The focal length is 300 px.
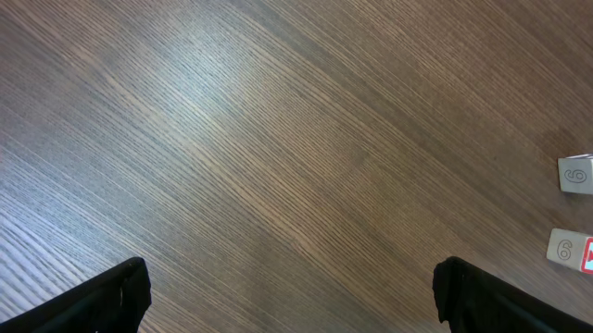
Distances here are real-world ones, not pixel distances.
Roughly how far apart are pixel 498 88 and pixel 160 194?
12.09 inches

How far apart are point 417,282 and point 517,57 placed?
0.222 metres

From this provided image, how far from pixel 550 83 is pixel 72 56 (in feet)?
1.346

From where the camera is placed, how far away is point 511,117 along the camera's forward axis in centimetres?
27.0

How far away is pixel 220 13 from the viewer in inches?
9.58

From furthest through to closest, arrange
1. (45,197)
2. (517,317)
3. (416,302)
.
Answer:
(416,302) → (45,197) → (517,317)

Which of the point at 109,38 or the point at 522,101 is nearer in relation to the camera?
the point at 109,38

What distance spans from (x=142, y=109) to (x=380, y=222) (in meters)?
0.218

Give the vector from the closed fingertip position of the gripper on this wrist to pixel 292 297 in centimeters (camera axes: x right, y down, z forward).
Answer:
(-0.4, 7.7, 15.9)

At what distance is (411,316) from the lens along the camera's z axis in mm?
265

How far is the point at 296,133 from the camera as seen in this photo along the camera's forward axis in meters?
0.252

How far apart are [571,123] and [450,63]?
0.130m

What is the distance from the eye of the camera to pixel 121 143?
9.36 inches

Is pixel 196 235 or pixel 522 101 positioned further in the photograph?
pixel 522 101

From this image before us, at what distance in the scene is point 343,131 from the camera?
0.255m

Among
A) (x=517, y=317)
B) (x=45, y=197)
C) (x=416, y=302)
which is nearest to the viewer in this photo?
(x=517, y=317)

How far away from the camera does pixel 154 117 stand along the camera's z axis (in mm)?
240

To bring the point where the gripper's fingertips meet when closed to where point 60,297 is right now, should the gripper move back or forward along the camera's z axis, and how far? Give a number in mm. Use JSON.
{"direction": "back", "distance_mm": 29}

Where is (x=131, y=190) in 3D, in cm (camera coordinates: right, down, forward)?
(-13.4, 1.8, 23.9)

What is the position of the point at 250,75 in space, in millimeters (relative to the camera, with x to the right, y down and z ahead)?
(-39, -76, 247)

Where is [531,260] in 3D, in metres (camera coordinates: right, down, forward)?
(0.215, 0.086, 0.275)

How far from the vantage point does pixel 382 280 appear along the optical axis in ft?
0.858

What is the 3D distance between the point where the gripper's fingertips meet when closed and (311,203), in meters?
0.159

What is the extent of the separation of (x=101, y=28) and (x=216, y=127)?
118mm

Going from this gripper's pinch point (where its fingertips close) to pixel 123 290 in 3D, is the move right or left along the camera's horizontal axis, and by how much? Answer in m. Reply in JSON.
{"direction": "left", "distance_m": 0.046}

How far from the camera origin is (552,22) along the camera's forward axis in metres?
0.272
